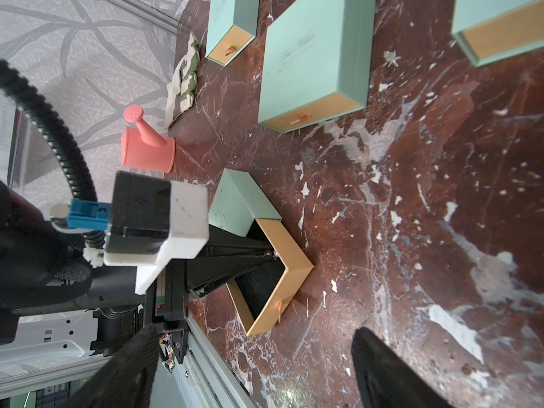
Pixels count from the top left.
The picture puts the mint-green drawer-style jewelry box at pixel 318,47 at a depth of 6.6 inches.
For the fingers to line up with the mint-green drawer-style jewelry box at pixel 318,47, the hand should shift 1.8 inches to the right.
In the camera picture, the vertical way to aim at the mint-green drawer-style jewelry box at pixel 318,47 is up.
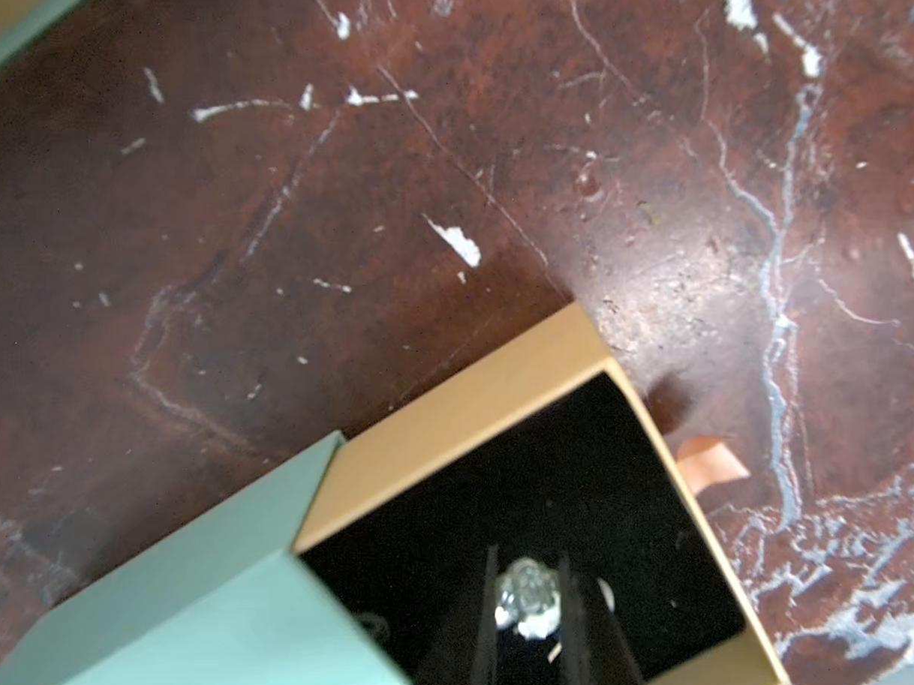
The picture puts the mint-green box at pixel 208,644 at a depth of 3.5 inches.
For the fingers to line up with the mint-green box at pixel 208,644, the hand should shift 2.2 inches to the left.
